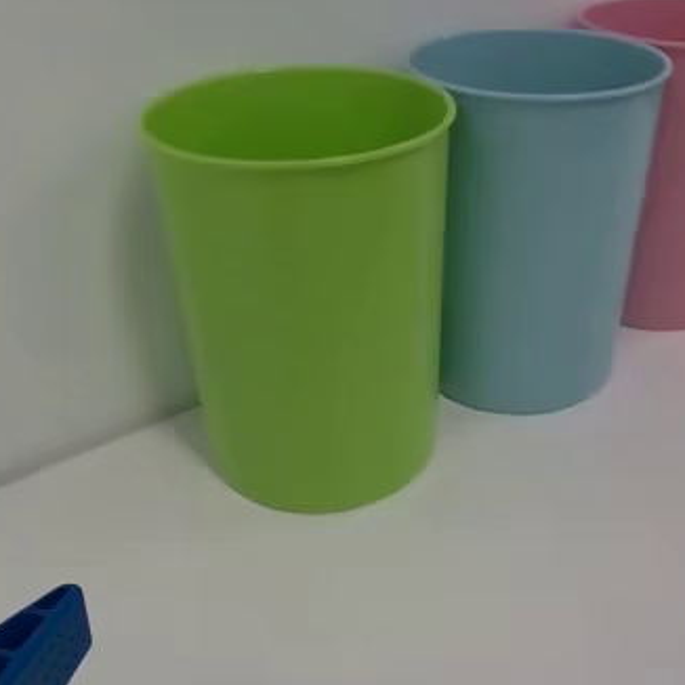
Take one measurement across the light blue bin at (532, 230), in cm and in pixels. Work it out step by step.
Physical size ≈ 26.3 cm
Edge pixels: (537, 31), (568, 405)
Size in the image = √((568 − 537)² + (405 − 31)²) = 375 px
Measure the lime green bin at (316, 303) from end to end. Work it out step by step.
Physical size ≈ 26.8 cm
Edge pixels: (299, 68), (299, 511)
Size in the image = 511 − 68 = 443 px
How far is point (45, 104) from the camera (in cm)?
44.3
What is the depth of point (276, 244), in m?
0.395
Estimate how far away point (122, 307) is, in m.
0.526
